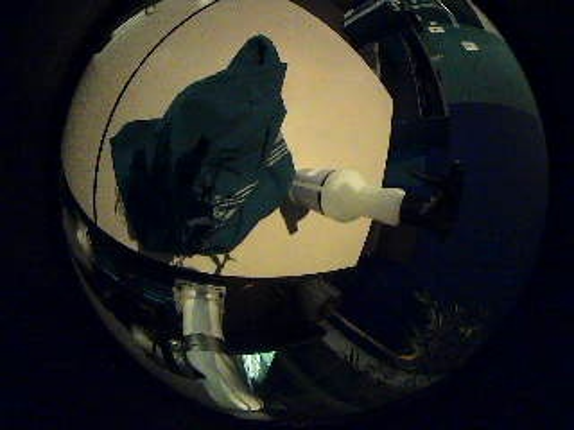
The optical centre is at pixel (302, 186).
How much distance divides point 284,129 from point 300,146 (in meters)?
0.051

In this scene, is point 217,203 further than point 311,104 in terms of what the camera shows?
No

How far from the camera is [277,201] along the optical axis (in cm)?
25.2

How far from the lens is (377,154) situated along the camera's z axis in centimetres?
48.0

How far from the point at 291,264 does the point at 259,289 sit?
4.651ft

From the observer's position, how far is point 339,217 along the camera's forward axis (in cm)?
17.9

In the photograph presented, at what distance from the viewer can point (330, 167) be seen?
1.144 ft

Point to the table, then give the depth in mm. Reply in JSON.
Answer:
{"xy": [332, 99], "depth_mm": 341}

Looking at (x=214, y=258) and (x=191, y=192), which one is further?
(x=214, y=258)

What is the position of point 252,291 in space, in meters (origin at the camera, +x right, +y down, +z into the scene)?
(-0.580, 1.213, 1.149)

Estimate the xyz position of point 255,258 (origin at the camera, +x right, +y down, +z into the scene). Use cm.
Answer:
(-10.6, 16.8, 25.4)

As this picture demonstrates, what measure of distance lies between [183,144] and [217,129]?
0.057 meters

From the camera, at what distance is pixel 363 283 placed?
4.658ft

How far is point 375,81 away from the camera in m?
0.476

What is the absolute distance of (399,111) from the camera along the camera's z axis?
0.934 m

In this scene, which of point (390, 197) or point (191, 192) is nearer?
point (390, 197)

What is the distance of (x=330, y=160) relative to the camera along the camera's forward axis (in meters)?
0.347

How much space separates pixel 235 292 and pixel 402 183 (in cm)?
214.6
